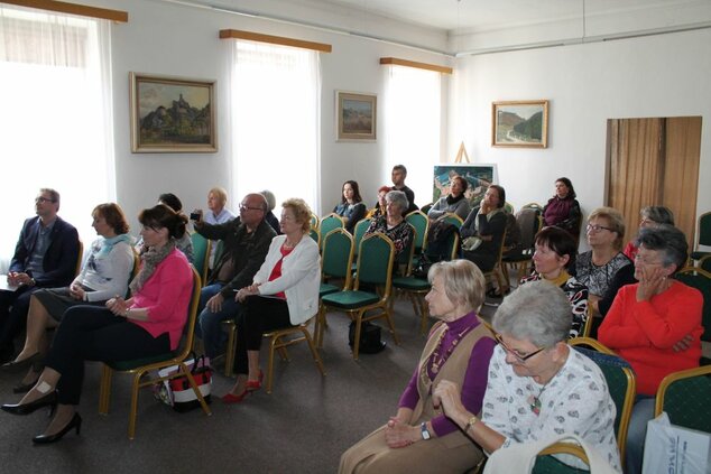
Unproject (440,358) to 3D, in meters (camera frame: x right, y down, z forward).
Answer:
(0.34, 0.48, 2.56)

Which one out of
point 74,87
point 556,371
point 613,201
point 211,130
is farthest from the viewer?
point 613,201

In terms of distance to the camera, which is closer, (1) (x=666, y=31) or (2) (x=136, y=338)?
(2) (x=136, y=338)

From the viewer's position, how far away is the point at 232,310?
4438 mm

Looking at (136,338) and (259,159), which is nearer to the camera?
(136,338)

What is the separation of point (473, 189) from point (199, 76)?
4.42 meters

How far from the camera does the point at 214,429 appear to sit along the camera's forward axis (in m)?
3.70

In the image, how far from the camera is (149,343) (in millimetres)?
3594

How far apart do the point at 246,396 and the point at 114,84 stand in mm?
3579

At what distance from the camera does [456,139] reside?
10.3 m

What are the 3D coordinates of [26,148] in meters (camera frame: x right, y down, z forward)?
(-2.89, -0.78, 5.63)

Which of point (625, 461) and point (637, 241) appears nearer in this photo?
point (625, 461)

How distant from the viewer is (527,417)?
6.97 ft

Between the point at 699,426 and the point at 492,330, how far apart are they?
0.74m

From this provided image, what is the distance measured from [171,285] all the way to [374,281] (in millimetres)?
2019

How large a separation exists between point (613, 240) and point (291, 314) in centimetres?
206

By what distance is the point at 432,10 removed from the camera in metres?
8.65

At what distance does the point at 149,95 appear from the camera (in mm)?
6414

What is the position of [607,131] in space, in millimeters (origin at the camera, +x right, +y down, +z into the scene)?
(3422, -1433, 8727)

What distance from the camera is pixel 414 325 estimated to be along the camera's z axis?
585cm

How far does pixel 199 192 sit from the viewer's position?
6.95 metres

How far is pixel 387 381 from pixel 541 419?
252 centimetres

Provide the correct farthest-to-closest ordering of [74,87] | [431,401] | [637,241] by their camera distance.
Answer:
1. [74,87]
2. [637,241]
3. [431,401]
